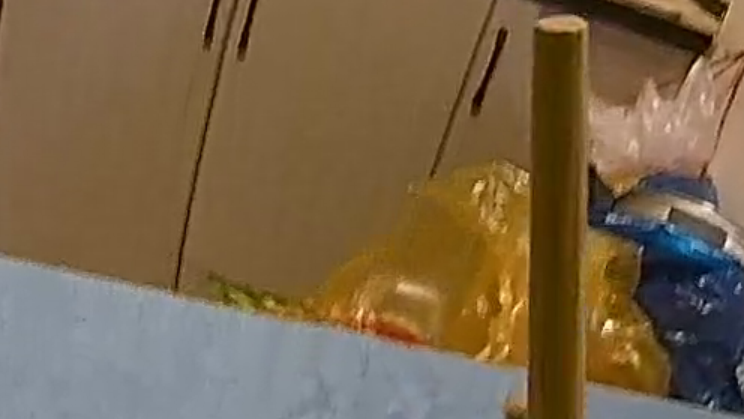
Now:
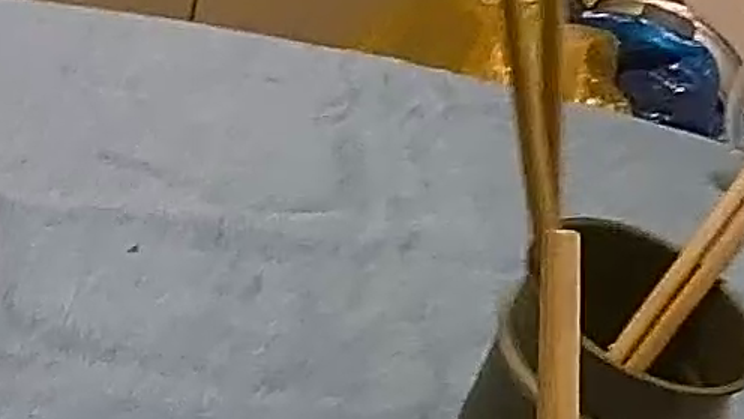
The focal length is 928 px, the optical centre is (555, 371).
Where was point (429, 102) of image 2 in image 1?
[411, 404]
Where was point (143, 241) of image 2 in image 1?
out of view
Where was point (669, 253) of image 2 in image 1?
out of view
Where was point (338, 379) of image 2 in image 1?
out of view
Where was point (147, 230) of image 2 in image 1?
out of view
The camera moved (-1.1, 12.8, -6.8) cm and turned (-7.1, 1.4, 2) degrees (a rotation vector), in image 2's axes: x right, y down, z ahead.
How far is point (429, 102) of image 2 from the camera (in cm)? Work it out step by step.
Match in image 1: (411, 404)
Lens distortion: too large to triangulate
Depth by eye ≈ 55.8 cm
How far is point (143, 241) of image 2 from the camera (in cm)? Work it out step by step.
Match in image 1: out of view, so can't triangulate
Depth by eye ≈ 37.1 cm
